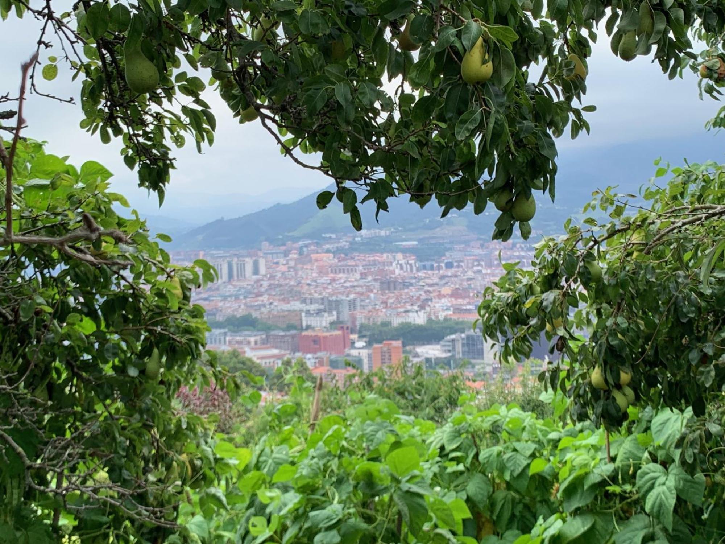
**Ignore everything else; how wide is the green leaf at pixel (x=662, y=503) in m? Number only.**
0.1

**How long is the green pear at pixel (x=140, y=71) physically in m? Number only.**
0.1

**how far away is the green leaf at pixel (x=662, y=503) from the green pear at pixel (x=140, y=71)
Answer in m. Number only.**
1.6

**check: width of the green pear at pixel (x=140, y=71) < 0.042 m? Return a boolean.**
false

